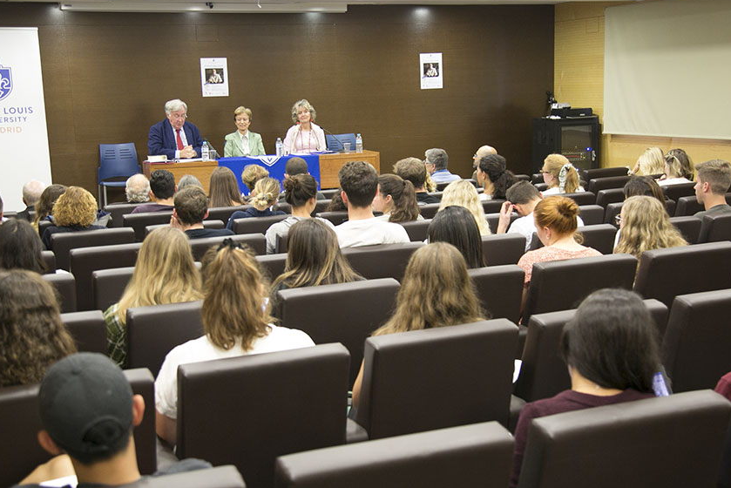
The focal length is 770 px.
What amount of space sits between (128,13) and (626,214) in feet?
26.1

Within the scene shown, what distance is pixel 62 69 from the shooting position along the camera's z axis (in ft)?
32.7

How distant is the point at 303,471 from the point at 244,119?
854 cm

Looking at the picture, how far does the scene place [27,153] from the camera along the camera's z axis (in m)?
9.61

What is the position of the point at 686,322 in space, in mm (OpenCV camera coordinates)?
(1226, 302, 2932)

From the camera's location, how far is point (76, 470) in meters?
1.52

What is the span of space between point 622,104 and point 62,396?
11306 millimetres

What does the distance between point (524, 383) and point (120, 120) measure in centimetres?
865

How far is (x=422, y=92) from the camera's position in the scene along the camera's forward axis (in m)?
11.9

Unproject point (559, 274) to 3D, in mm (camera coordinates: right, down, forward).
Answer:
(908, 140, 3593)

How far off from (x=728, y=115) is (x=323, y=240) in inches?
330

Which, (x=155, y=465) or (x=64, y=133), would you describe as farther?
(x=64, y=133)

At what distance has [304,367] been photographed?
2271 millimetres

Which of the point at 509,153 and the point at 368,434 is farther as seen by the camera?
the point at 509,153

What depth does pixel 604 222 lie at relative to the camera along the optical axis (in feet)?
20.0

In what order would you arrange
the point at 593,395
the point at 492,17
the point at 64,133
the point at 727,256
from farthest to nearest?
the point at 492,17 → the point at 64,133 → the point at 727,256 → the point at 593,395

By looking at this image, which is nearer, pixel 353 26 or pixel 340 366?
pixel 340 366

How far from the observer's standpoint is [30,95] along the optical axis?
31.3 feet

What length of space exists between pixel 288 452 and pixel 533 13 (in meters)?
11.3

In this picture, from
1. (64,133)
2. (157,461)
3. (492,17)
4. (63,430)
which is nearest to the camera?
(63,430)

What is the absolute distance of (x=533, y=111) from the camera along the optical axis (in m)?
12.7

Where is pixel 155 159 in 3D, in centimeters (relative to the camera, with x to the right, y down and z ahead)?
(-242, -97, 897)

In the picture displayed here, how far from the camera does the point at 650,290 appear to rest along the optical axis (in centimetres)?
375
